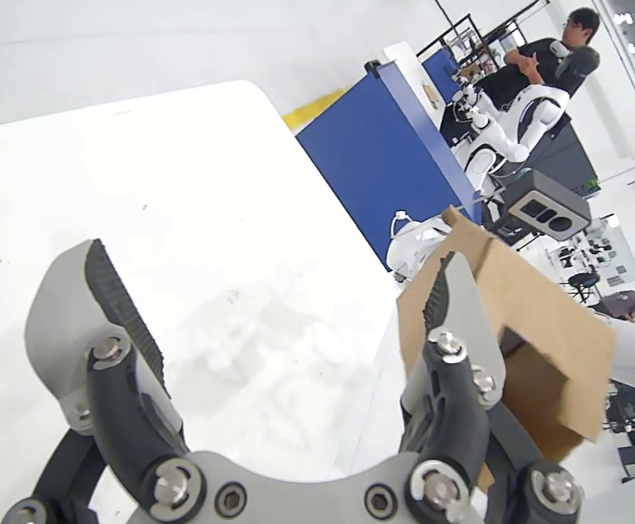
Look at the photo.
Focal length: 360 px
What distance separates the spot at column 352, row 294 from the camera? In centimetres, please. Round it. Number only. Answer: 72
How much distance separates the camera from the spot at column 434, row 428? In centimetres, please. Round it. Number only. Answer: 8
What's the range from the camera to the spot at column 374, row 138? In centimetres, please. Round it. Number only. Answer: 112
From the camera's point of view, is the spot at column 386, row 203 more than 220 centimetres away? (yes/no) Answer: no
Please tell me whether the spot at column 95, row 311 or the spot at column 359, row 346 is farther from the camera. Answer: spot at column 359, row 346
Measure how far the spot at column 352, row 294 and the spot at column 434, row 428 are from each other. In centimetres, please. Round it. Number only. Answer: 64
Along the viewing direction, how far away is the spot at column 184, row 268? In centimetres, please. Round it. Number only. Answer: 45
